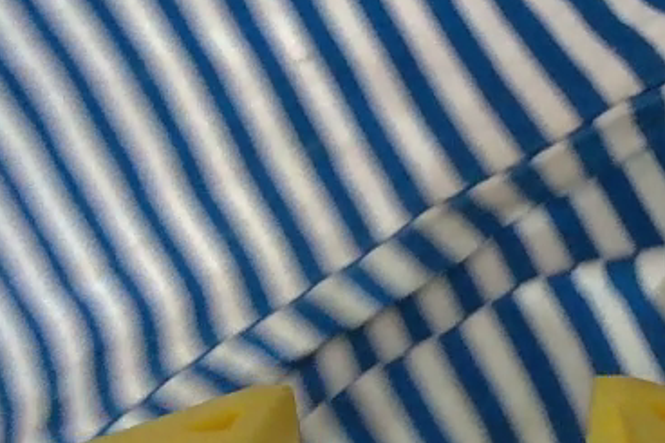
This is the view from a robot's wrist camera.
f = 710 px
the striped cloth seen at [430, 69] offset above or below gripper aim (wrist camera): 34 mm up
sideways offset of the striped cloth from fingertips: 2 mm to the left
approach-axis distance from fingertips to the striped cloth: 40 mm
